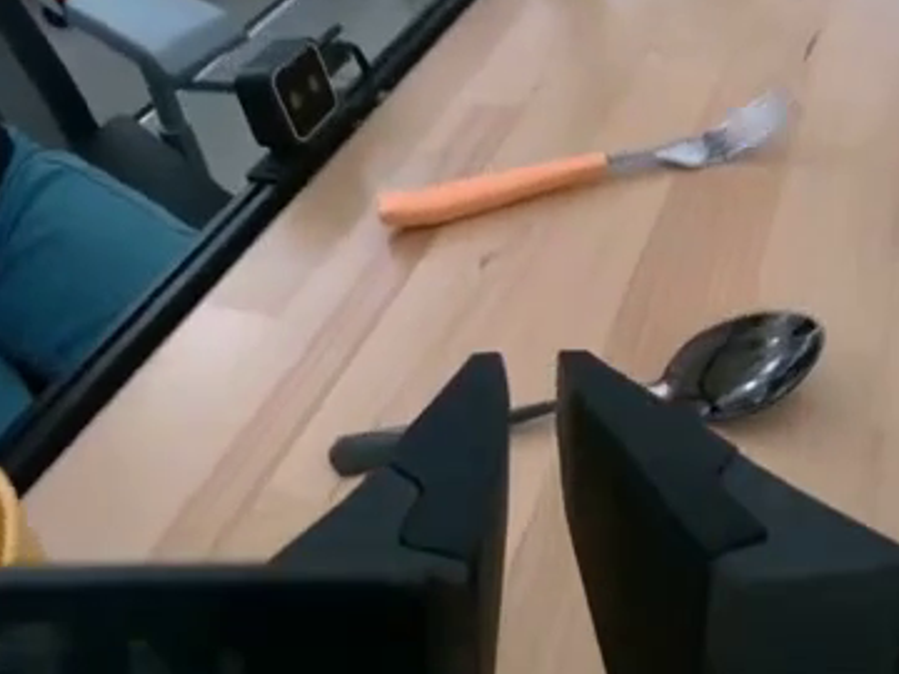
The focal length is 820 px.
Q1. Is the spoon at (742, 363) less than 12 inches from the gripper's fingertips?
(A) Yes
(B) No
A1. A

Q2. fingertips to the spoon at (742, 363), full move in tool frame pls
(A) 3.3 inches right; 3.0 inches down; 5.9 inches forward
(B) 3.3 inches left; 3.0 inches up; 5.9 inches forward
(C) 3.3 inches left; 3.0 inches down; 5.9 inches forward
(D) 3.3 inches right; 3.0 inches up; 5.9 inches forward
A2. A

